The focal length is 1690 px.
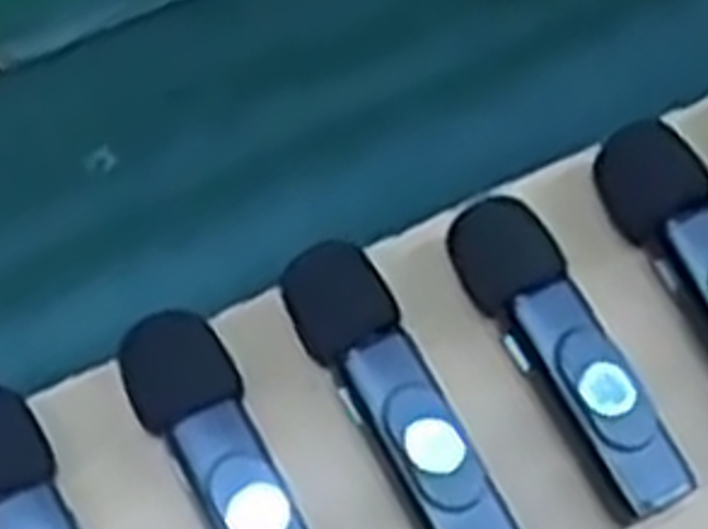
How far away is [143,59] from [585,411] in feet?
0.39

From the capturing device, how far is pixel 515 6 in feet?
1.19

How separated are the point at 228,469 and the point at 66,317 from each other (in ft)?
0.16

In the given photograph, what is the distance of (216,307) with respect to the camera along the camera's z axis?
31.8cm

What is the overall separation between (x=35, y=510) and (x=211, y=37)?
0.376 ft

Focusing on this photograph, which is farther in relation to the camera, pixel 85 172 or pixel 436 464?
pixel 85 172

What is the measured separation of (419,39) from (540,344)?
74mm

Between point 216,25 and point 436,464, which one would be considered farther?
point 216,25

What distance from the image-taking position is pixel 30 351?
12.44 inches

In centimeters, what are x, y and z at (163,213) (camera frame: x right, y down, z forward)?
(-3.7, -1.0, 33.0)

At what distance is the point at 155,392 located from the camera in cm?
30.6

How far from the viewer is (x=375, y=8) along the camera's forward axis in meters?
0.36

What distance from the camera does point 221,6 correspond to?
362 mm

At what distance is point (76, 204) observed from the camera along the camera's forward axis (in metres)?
0.33

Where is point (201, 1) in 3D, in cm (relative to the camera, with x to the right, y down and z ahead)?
(-3.3, -5.7, 36.4)

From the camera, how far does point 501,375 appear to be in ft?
1.07

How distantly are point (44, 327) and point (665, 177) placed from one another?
0.403 ft

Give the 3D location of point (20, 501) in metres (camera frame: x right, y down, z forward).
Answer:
(-0.058, 0.041, 0.292)

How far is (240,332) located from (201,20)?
0.08 metres

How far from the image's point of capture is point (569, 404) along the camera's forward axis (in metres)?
0.31
